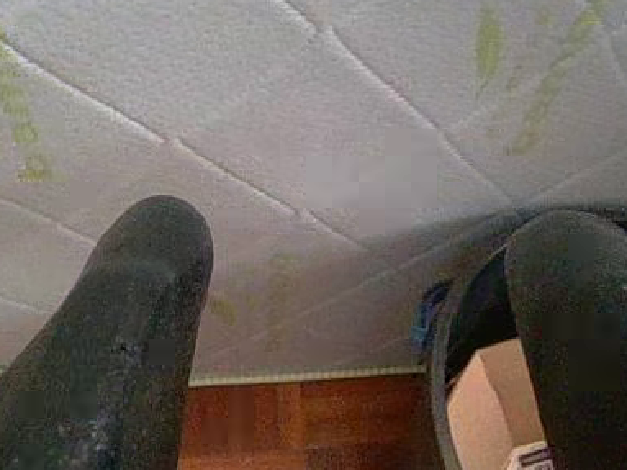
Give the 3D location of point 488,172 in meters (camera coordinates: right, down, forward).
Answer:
(0.116, -0.041, 0.438)

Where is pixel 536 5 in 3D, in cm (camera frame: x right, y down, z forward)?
(11.0, -11.3, 32.4)

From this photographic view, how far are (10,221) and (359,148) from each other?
225 millimetres

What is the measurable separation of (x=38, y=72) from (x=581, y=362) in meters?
0.308

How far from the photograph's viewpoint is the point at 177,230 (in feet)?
0.304

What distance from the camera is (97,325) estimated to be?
0.222ft

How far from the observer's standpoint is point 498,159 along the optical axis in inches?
16.83

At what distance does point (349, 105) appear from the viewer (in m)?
0.367

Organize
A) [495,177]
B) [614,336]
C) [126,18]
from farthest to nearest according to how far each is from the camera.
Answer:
[495,177], [126,18], [614,336]

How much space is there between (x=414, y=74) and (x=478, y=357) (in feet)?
0.756

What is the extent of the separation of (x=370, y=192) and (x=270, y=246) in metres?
0.088

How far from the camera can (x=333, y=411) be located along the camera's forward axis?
26.39 inches

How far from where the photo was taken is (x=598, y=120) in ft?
1.338

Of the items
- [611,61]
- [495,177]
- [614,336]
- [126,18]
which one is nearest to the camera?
[614,336]

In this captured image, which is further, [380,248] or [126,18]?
[380,248]

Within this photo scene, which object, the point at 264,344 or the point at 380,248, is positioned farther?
the point at 264,344

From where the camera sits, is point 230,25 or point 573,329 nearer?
point 573,329

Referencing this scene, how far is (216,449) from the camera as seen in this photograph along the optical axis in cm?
64.5

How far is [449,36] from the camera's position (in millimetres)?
333

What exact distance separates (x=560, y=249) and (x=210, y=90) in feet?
0.915

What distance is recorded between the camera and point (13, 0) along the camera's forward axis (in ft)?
0.936

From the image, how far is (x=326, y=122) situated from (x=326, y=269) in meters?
0.170

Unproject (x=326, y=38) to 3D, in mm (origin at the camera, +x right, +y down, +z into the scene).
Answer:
(6, -97, 324)
